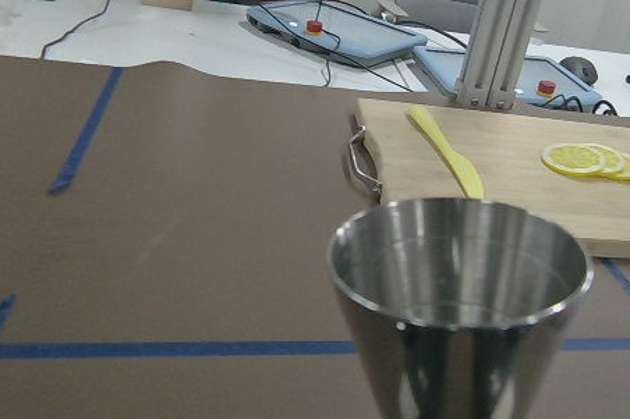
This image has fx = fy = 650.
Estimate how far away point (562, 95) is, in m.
1.102
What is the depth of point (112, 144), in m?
0.522
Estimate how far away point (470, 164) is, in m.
0.563
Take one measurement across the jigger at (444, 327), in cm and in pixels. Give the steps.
Real size ≈ 3.7 cm
Opposite edges: (350, 327), (565, 327)
Size in the image = 565 − 350 = 215 px
